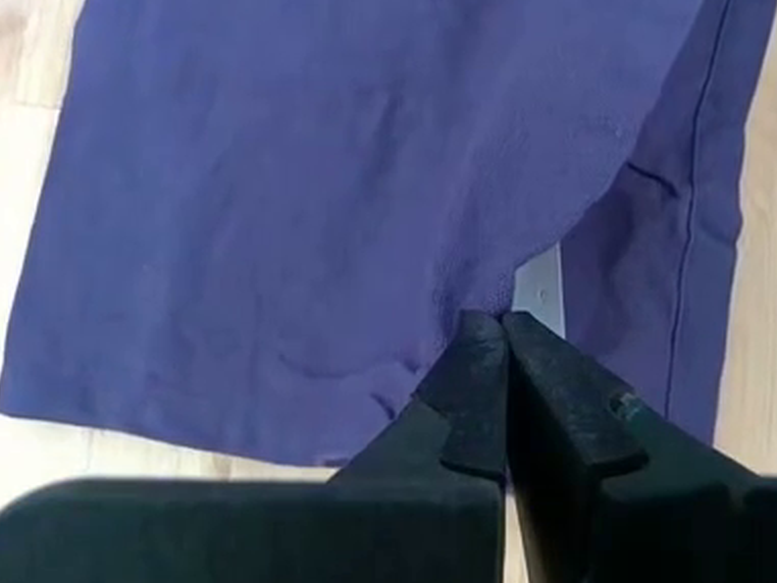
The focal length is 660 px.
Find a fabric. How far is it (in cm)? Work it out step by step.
Pixel: (394, 47)
Opposite edges: (71, 87), (735, 196)
Apparent size = √((735 − 71)² + (196 − 87)²) = 673 px
Real size ≈ 22.0 cm
Depth = focal length × real size / apparent size = 660 × 22.0 / 673 = 21.6 cm
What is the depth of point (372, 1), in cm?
21.6
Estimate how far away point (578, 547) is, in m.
0.066
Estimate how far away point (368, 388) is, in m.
0.208
